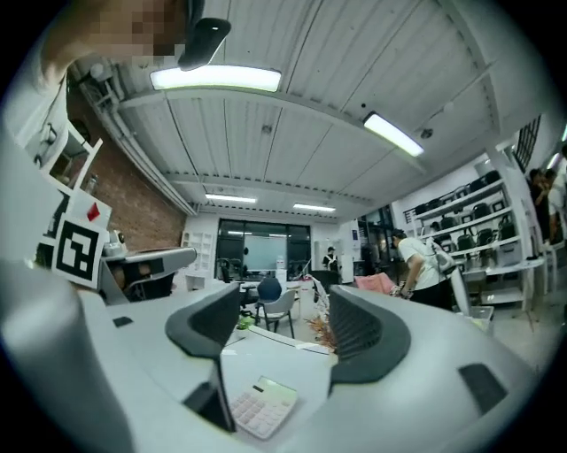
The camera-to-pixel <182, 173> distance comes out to 2.5 metres.
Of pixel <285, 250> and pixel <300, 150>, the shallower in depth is pixel <300, 150>.
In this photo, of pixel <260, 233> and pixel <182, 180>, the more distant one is pixel <260, 233>.
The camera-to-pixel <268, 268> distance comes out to 4.5 metres.
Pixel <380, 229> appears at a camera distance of 5.1 metres.
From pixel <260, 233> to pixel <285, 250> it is 1.1 metres.
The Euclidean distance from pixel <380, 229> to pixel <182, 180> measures 7.2 metres.
